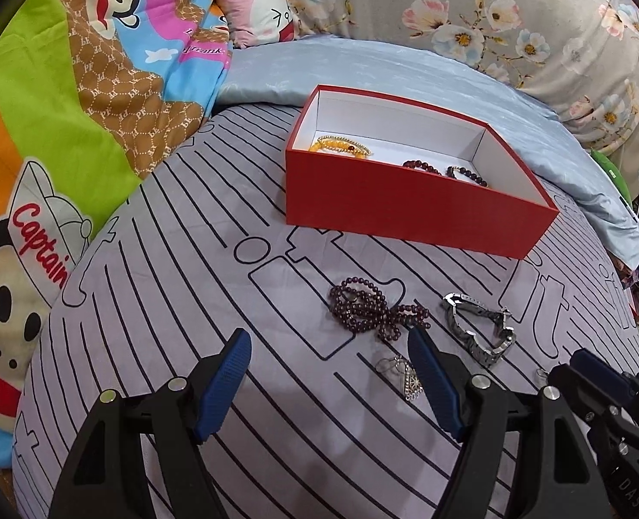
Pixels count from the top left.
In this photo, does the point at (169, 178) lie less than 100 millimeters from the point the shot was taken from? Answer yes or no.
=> no
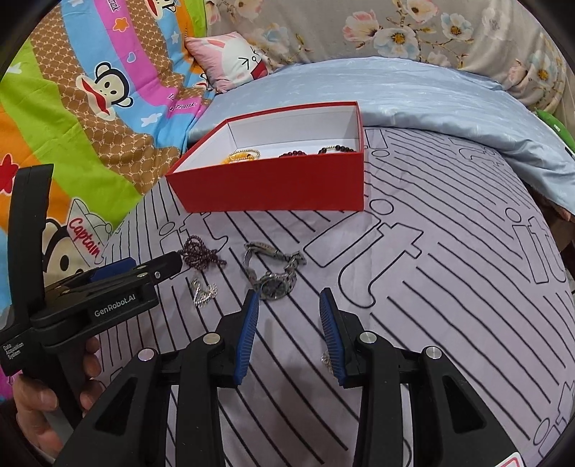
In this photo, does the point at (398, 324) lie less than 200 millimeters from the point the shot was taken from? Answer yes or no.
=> yes
